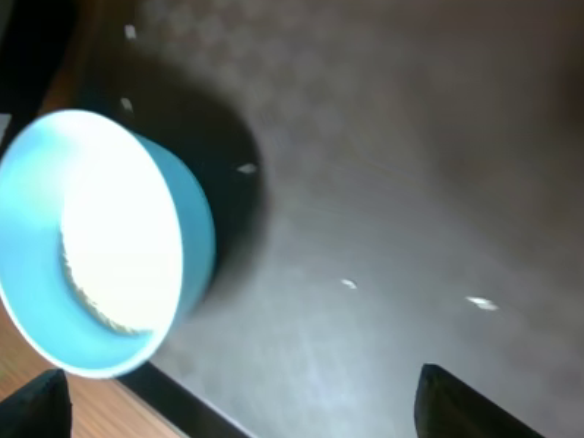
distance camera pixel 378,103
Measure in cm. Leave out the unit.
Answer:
19.9
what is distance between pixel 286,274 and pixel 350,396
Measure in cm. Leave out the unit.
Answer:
6.1
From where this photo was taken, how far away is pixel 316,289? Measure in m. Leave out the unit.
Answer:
0.214
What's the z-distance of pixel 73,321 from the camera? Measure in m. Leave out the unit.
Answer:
0.239
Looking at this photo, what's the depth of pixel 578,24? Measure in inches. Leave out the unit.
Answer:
6.8
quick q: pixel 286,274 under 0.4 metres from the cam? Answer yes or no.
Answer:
Yes.
